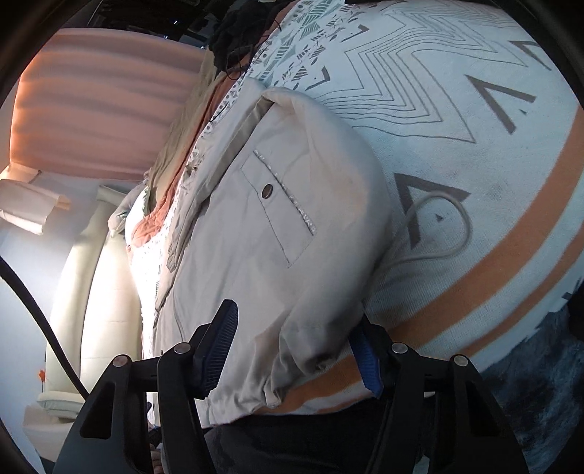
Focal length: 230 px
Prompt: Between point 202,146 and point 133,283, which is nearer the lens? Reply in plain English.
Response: Going with point 202,146.

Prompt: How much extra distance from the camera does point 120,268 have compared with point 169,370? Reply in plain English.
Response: 113.4 cm more distance.

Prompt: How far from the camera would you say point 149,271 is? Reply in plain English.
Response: Close to 100.1 cm.

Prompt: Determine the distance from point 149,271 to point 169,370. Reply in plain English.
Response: It's about 116.4 cm.

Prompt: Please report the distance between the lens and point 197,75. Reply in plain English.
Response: The camera is 110.4 cm from point 197,75.

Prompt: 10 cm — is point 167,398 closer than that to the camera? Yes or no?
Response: Yes.

